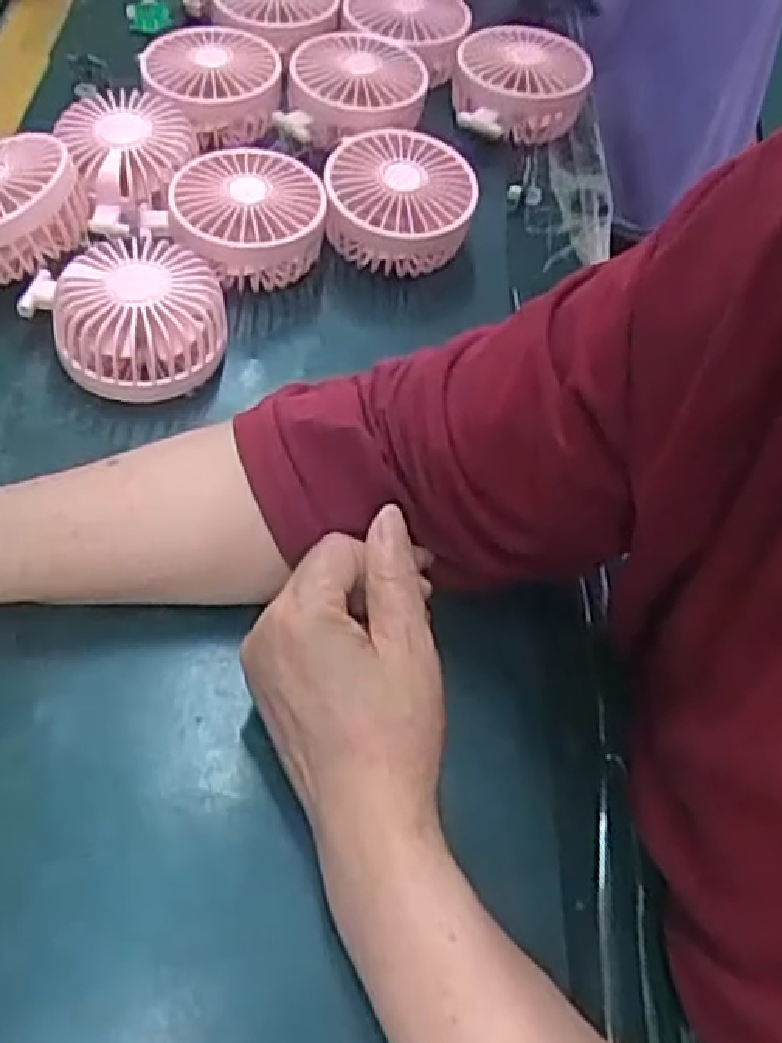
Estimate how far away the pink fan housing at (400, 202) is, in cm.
57.4
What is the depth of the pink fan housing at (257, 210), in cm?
54.7
